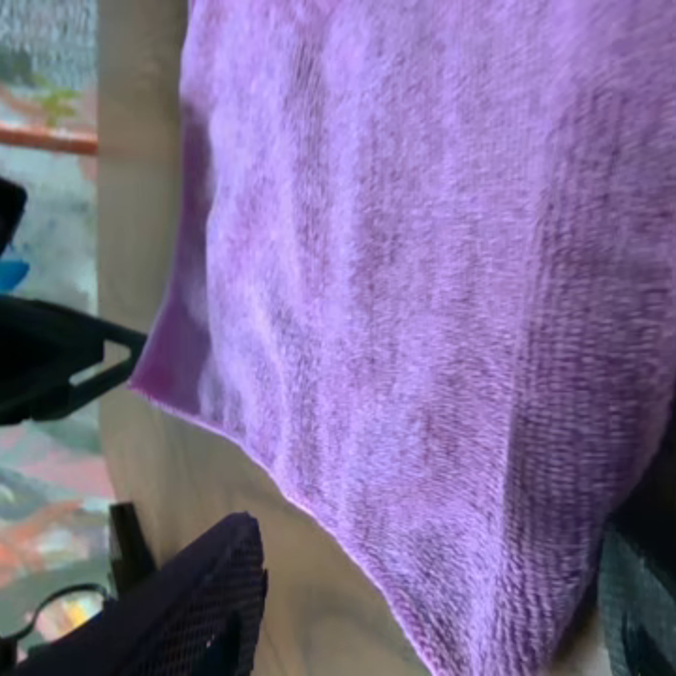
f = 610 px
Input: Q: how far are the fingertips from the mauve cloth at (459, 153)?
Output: 7.7 cm
